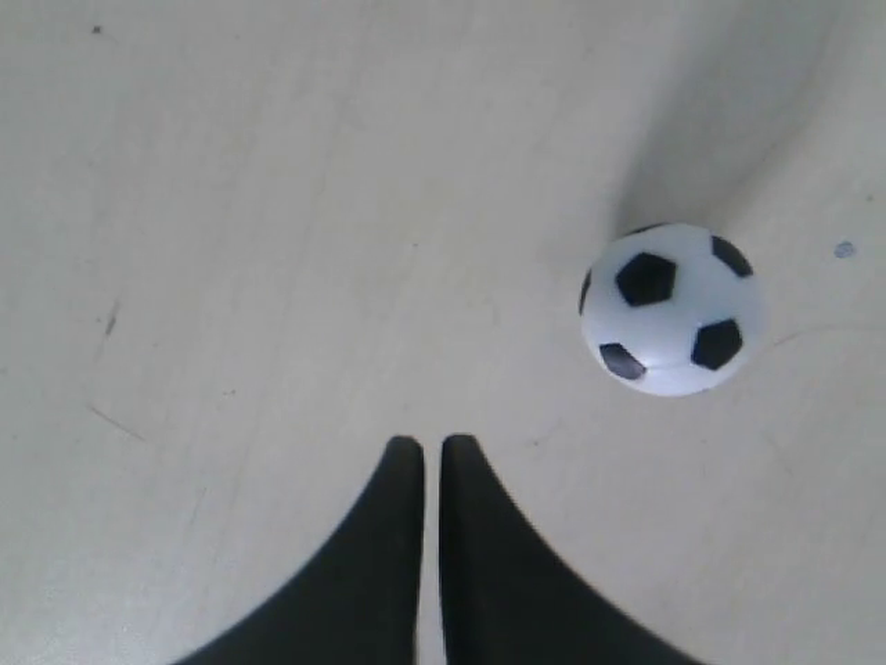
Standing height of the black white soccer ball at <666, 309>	3.4 cm.
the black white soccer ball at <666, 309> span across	3.4 cm.
